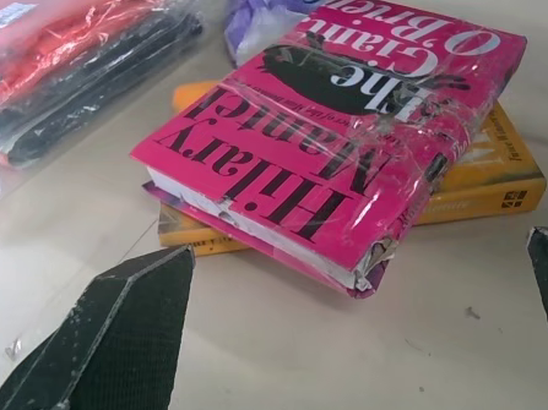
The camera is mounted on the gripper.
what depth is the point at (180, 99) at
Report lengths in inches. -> 12.2
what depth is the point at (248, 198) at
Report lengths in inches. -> 8.2
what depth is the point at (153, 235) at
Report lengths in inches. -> 10.1
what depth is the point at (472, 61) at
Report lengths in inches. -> 10.2
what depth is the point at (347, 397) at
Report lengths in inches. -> 7.3
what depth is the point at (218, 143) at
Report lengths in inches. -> 9.3
